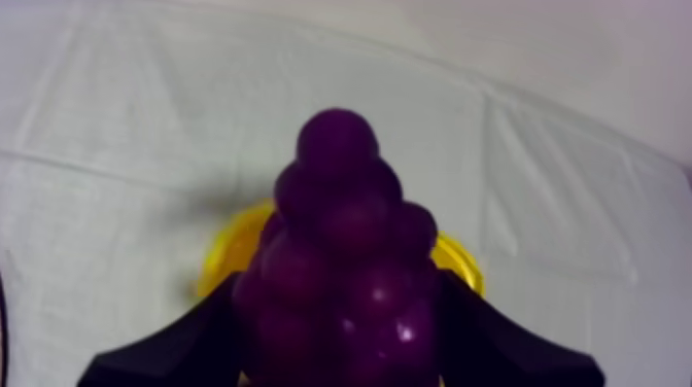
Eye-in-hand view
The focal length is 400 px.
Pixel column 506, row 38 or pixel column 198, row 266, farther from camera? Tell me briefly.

Pixel column 506, row 38, I'd say.

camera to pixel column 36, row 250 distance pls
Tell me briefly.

I'd say 270 mm.

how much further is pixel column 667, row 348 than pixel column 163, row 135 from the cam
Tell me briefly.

My estimate is 81 mm.

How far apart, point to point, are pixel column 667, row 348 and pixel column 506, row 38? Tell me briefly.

Around 470 mm.

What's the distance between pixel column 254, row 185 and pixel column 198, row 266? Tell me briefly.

Roughly 83 mm in a straight line.

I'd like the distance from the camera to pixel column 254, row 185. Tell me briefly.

The depth is 333 mm.

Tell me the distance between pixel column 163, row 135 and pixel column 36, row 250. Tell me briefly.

Best guess: 162 mm.

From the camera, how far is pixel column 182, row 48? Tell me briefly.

Around 347 mm.

